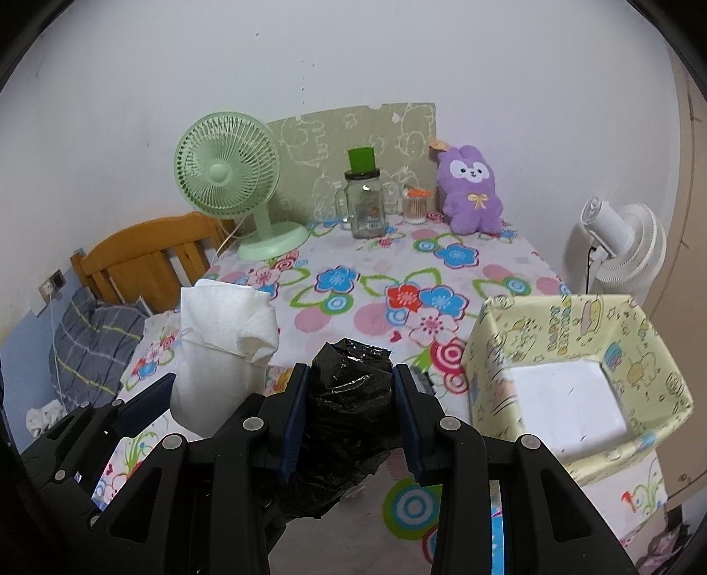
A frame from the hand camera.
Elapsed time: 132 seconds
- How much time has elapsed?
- 132 seconds have elapsed.
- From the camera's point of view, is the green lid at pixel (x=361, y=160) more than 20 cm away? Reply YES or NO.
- YES
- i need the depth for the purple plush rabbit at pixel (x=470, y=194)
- 51.1 cm
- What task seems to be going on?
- The gripper seems to be picking up or moving a black plastic bundle.
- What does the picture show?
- A black gripper holds a crinkled black plastic bundle over a table with a floral cloth, with fans, a jar, a purple plush toy and an open patterned box around it.
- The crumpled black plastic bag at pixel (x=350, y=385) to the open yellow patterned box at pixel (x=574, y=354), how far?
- 27.5 cm
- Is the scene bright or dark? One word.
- Bright
